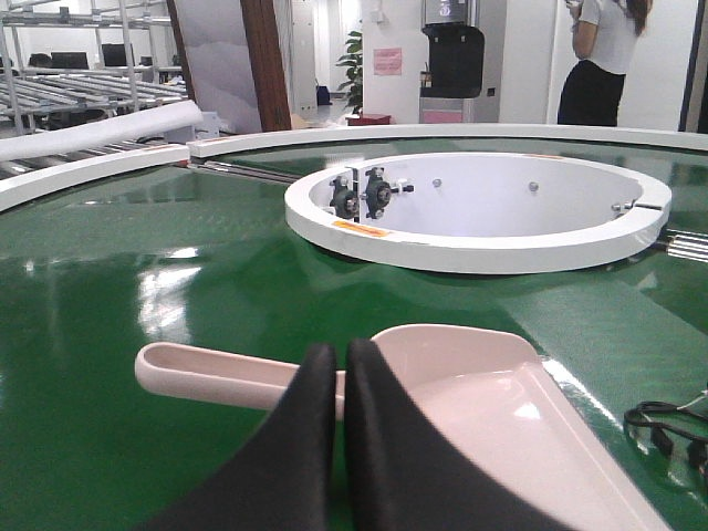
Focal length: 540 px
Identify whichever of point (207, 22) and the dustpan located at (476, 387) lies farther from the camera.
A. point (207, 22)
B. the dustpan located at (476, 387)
A
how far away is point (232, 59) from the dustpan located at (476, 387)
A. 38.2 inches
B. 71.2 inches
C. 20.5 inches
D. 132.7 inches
B
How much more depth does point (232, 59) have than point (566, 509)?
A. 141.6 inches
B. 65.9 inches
B
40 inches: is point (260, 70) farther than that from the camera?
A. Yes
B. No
A
